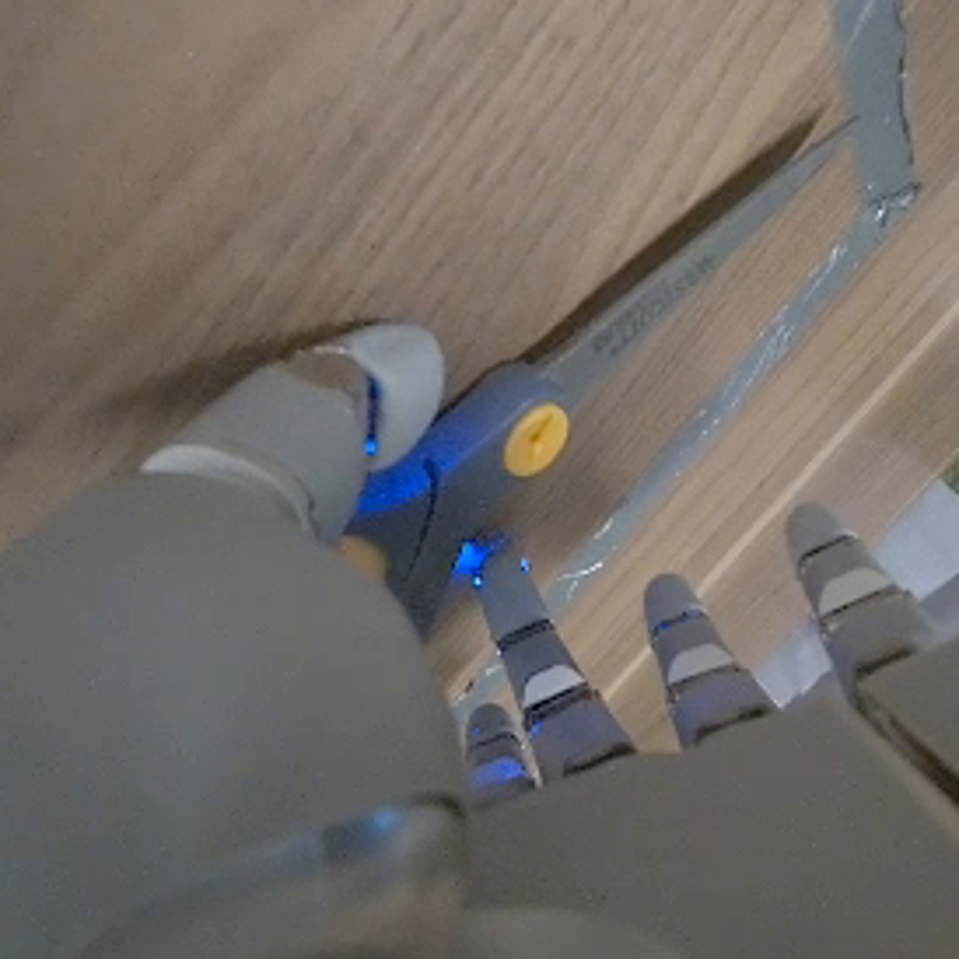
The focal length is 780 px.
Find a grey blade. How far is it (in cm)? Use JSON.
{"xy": [579, 365], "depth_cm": 16.4}
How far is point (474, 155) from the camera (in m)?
0.128
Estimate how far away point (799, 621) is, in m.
0.458
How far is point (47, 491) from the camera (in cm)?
11.9
